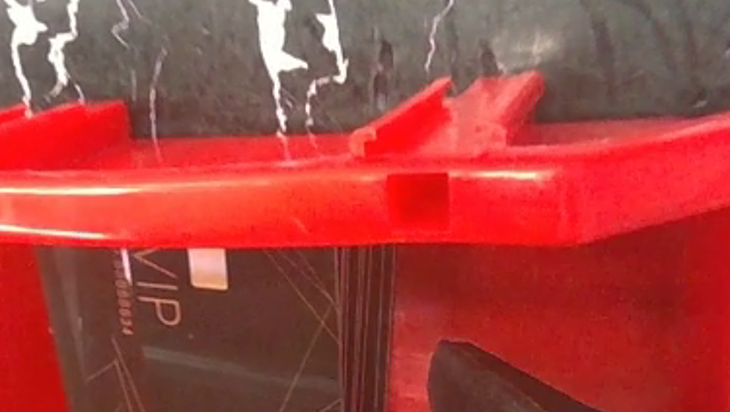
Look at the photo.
how about the point at (x=553, y=121), is it farther than 0.35 m from the camera
True or false? Answer: False.
how about the point at (x=156, y=18), is it farther than 0.13 m from the camera
True or false? Answer: True.
how about the point at (x=102, y=16), is it farther than 0.09 m from the camera
True or false? Answer: True.
how about the point at (x=477, y=94), is it farther than 0.07 m from the camera
True or false? Answer: True.
how about the point at (x=507, y=306), is it farther than 0.084 m from the camera
True or false? Answer: True.
